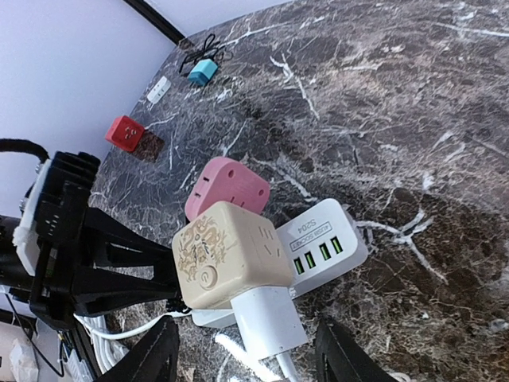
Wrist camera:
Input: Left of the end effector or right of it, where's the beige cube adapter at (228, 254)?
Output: Left
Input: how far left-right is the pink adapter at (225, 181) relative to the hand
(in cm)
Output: Left 1.7 centimeters
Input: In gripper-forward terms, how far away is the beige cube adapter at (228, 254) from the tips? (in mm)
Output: Approx. 59 millimeters
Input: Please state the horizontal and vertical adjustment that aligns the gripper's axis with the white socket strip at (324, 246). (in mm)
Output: Right 53 millimeters and down 26 millimeters
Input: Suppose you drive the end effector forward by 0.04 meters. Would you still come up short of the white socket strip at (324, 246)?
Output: Yep
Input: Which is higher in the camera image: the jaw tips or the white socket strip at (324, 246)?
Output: The white socket strip at (324, 246)
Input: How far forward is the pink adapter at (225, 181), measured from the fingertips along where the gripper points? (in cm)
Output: Approx. 12.2 centimeters
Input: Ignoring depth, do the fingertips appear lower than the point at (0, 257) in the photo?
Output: Yep
